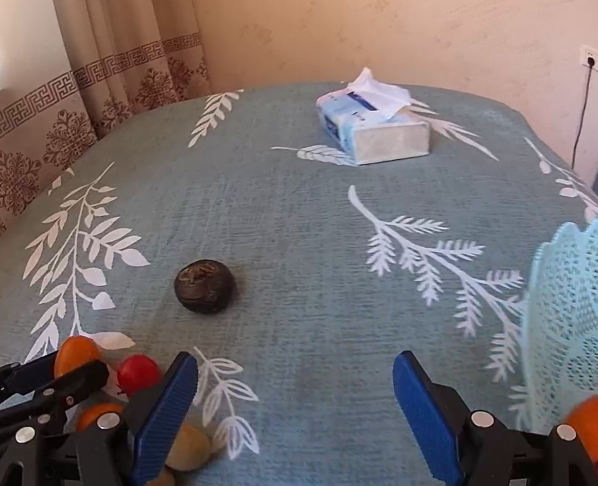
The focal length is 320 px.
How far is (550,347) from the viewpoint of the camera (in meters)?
0.141

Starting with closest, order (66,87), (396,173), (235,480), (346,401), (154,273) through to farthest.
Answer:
(235,480)
(346,401)
(154,273)
(396,173)
(66,87)

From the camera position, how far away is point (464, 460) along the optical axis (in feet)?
0.185

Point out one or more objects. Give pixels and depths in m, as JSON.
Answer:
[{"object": "leaf-print tablecloth", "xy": [296, 246], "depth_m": 0.243}, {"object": "tissue box", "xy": [373, 125], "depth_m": 0.296}]

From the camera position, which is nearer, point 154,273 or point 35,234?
point 154,273

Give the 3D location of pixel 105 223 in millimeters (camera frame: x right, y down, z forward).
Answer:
(-213, -27, 303)

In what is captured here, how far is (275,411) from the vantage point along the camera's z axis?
0.151 m

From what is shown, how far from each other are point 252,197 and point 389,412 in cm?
22.1

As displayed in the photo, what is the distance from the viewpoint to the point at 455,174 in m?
0.295

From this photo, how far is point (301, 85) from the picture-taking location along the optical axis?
19.16 inches

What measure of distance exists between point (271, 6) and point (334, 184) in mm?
941

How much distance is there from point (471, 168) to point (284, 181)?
0.202m

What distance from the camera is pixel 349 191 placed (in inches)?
11.25

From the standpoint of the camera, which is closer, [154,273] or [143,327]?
[143,327]

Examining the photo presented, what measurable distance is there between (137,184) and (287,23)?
2.865ft

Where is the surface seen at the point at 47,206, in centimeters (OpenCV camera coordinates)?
(-36.2, -6.4, 35.0)

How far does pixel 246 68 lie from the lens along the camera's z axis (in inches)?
39.59

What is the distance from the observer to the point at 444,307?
0.187m
